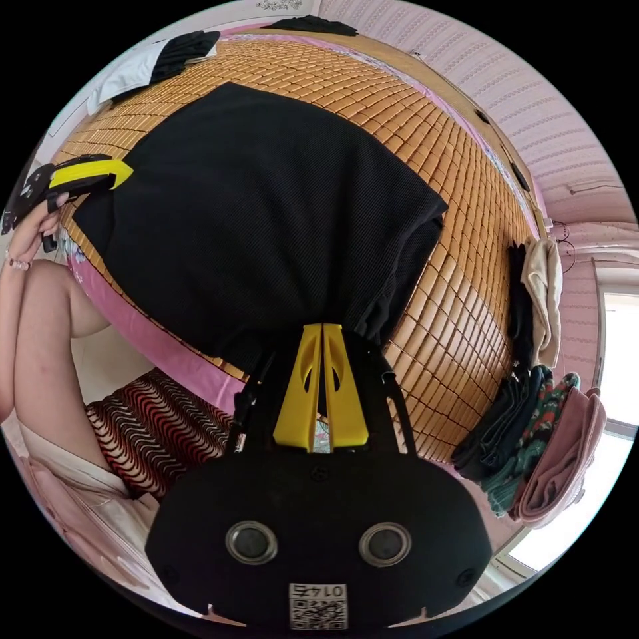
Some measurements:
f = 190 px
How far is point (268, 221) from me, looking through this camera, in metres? Depth: 0.174 metres.
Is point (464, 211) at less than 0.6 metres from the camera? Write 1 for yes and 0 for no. 1
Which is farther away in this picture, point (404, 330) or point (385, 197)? The farther one is point (404, 330).
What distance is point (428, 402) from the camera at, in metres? Around 0.274 metres.
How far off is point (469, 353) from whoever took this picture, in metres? Approximately 0.292 metres.
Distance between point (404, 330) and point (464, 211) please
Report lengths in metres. Just about 0.310 metres.
